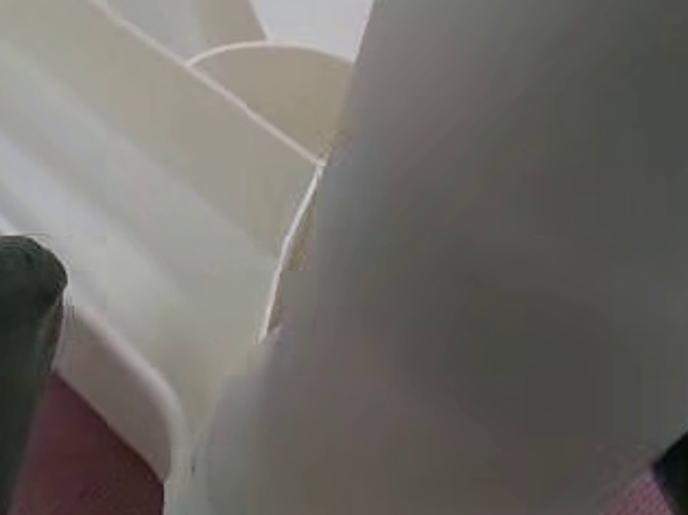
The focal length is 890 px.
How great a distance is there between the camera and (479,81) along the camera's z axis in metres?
0.06

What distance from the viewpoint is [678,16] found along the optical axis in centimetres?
5.2

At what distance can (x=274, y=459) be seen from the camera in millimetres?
93

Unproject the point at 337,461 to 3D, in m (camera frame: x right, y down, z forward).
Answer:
(-0.001, 0.019, 0.086)

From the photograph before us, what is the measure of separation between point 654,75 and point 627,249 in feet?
0.04

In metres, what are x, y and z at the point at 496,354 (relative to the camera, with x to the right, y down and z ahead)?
(0.012, 0.007, 0.071)

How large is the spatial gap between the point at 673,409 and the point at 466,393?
0.02 metres

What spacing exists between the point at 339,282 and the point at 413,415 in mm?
13

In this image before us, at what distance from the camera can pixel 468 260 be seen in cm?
6.8

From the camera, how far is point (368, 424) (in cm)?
8.0

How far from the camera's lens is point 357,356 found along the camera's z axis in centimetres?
7.7

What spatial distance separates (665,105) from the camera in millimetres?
55

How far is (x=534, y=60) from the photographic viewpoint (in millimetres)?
57

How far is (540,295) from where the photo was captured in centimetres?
6.7

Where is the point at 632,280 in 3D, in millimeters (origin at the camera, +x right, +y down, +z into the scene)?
(20, 1, 64)
